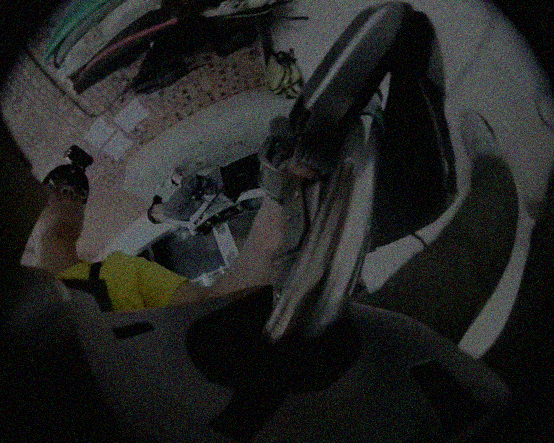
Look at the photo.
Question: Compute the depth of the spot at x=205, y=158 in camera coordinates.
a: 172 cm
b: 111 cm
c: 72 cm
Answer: b

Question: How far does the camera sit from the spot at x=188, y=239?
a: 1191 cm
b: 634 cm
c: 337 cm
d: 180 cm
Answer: d

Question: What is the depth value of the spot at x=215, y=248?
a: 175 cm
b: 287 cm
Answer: a

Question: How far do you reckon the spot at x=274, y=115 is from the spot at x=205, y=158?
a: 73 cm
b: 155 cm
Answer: a

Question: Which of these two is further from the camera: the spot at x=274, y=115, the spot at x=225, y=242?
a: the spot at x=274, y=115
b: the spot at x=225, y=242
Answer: b

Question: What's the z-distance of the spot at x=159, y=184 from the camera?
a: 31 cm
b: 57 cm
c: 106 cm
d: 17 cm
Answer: c

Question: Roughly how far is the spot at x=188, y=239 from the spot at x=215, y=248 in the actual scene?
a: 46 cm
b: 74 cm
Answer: a

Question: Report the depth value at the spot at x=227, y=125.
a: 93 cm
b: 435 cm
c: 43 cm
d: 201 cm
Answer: a

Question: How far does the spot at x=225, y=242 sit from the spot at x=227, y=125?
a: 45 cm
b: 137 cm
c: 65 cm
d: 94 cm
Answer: b

